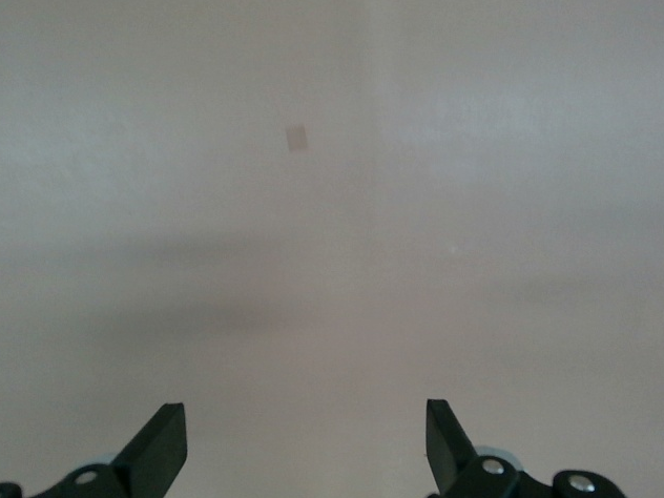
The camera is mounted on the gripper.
### Depth to the spot at pixel x=389, y=277, please. Measure in metres. Answer in JSON.
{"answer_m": 0.538}

### Along the viewing direction, how far away is the spot at pixel x=188, y=78? Measure in metres. Answer in JSON.
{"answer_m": 0.495}

### What is the distance between the camera and the spot at pixel x=360, y=214? Measure in metres. Answer in JSON.
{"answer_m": 0.524}

### What's the length of the vector from the spot at pixel x=91, y=48 to the spot at pixel x=188, y=78? Measure in metres. Answer in JSON.
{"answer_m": 0.119}

